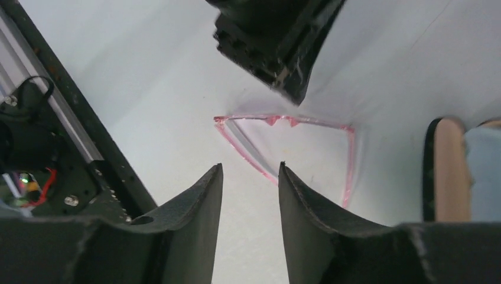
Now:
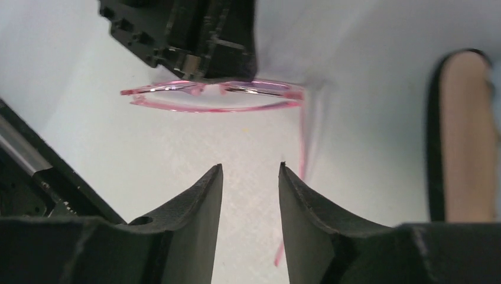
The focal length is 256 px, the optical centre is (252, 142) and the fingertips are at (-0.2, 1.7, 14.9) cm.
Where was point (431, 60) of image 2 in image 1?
[428, 121]
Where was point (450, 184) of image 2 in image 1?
[438, 212]
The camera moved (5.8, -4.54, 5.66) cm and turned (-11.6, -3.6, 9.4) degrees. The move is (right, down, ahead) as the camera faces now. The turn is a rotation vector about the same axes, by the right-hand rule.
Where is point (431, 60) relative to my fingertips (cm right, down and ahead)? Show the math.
Same point in image 1: (428, 121)
Lens distortion: small
With the camera's turn undone = (428, 121) rotated by (11.6, 3.6, -9.4) degrees = (452, 32)
Parallax in y = 32 - 60 = -28 px
Pixels from centre = 32 - 142 = -110 px
Depth = (focal length × move down - pixels from centre × move ahead) / parallax = (256 × (-4.54) - (-110) × 5.66) / (-28) = (-1162.24 - (-622.6)) / (-28) = -539.64 / (-28) = 19.3 cm
Right of the camera ≈ 13.7 cm
Down from the camera ≈ -6.2 cm
Offset = (right, down, depth) - fingertips = (13.7, -6.2, 19.3) - (-0.2, 1.7, 14.9) = (13.9, -7.9, 4.4) cm
Between the fingers? no
